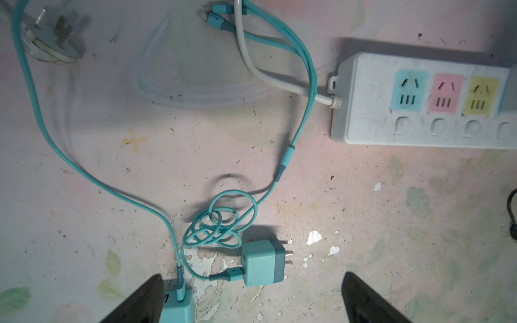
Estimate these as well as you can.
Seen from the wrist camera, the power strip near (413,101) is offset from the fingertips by 6.2 inches to the right.
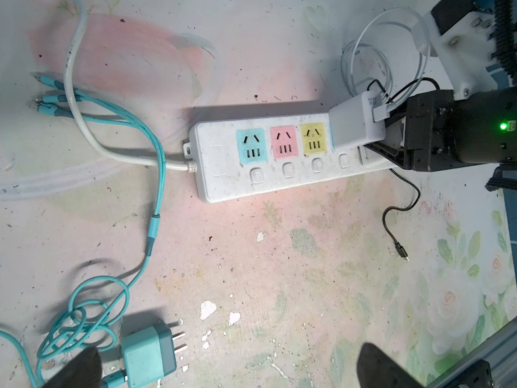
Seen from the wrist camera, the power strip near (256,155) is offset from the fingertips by 1.2 inches to the right.
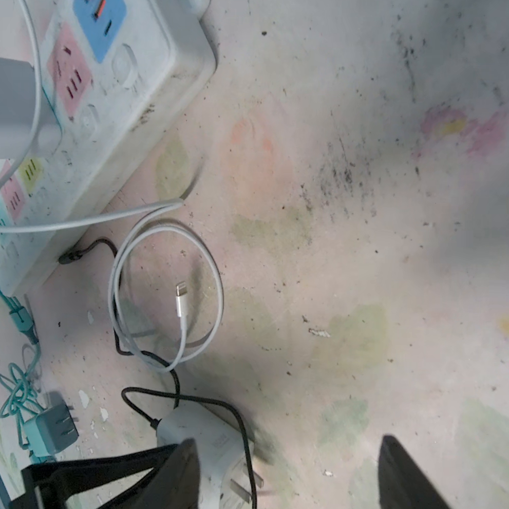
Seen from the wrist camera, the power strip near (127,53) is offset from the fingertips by 2.9 inches to the left.
